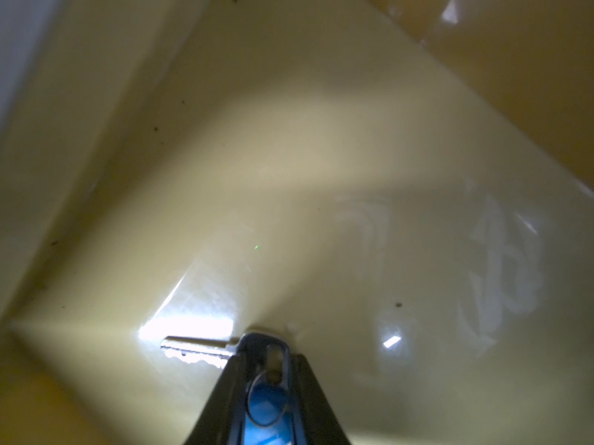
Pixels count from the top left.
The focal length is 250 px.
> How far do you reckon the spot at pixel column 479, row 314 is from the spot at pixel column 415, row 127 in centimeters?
About 6.2 centimetres, straight-line.
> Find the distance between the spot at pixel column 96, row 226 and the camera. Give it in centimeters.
I'd estimate 9.7 centimetres.
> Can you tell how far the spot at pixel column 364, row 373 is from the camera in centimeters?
The depth is 9.4 centimetres.
